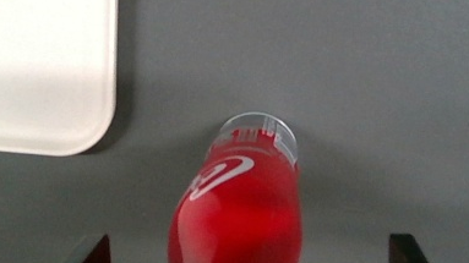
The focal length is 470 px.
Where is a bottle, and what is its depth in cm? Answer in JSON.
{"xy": [234, 246], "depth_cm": 14.2}
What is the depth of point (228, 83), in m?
0.277
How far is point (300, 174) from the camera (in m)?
0.286
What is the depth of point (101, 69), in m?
0.274
